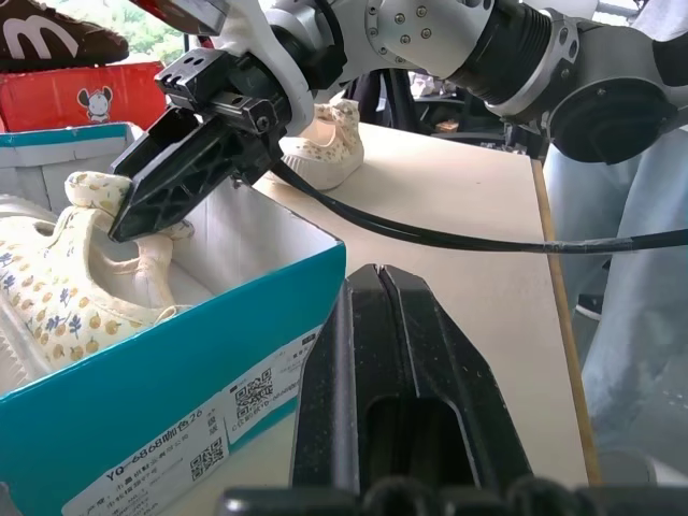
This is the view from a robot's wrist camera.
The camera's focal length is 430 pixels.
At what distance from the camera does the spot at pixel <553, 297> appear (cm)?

~32.2 cm

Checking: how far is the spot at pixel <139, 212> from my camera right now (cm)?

~18.8 cm

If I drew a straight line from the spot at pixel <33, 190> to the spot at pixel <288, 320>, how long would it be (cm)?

~20.9 cm

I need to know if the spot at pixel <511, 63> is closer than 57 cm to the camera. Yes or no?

yes

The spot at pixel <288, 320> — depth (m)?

~0.177 m

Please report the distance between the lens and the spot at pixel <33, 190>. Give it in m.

~0.268 m

